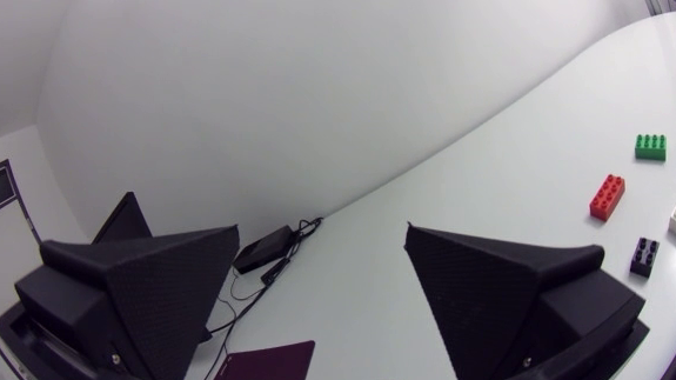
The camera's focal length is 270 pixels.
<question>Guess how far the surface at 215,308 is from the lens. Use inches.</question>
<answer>It's 29.7 inches away.</answer>
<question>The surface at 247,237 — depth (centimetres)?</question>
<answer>Close to 102.1 centimetres.</answer>
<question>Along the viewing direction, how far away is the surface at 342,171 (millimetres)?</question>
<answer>It's about 842 millimetres away.</answer>
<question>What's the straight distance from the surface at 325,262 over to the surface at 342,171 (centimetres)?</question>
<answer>The distance is about 31.9 centimetres.</answer>
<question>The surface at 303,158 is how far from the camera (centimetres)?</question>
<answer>84.4 centimetres or so.</answer>
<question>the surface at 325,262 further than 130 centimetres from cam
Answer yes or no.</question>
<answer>no</answer>
